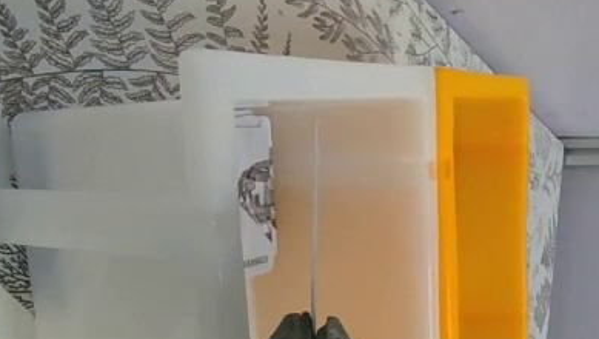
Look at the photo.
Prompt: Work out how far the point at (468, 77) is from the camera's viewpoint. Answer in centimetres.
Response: 25.0 cm.

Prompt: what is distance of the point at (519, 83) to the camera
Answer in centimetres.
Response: 31.0 cm.

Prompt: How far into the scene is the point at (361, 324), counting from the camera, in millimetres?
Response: 242 mm.

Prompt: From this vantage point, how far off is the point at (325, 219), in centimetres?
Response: 24.6 cm.

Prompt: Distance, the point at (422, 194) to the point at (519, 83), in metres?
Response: 0.114 m.

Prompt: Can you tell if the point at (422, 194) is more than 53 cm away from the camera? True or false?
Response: False.

